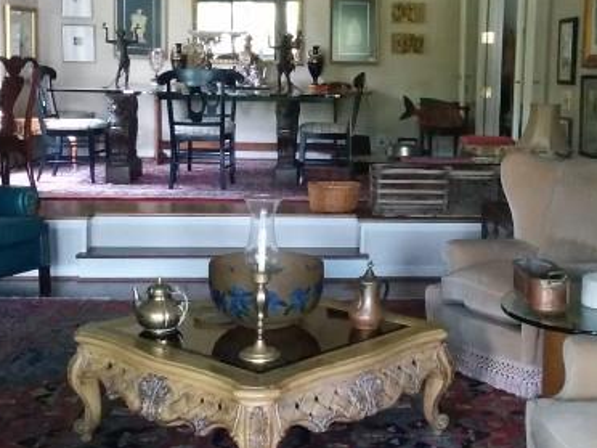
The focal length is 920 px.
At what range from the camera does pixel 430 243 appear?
17.9ft

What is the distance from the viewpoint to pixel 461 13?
8806 millimetres

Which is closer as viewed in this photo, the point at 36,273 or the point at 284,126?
the point at 36,273

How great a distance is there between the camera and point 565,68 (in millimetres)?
5443

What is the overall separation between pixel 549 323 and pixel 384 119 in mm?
6709

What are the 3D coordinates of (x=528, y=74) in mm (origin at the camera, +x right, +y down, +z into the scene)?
(1561, -1012, 6156)

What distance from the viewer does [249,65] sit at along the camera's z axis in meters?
8.90

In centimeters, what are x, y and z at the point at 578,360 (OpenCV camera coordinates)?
(78, 38, 254)

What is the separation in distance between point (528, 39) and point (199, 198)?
2.54 metres

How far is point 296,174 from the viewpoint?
7.57 meters

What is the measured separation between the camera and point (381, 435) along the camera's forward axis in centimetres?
320

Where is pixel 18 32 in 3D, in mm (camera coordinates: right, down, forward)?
(-2547, -1744, 8549)

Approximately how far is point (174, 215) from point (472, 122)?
3.59 m

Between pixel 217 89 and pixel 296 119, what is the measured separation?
91 cm

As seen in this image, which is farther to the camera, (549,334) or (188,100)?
(188,100)

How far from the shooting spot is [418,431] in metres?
3.23

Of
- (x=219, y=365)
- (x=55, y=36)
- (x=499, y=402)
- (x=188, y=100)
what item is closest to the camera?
(x=219, y=365)

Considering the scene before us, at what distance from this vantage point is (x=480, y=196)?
5.41 meters

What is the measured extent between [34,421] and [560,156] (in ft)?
9.22

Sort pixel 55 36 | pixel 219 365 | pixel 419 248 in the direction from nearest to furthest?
1. pixel 219 365
2. pixel 419 248
3. pixel 55 36

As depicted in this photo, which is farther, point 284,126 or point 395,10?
point 395,10

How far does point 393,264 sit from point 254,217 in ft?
8.45

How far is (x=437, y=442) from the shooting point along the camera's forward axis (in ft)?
10.3
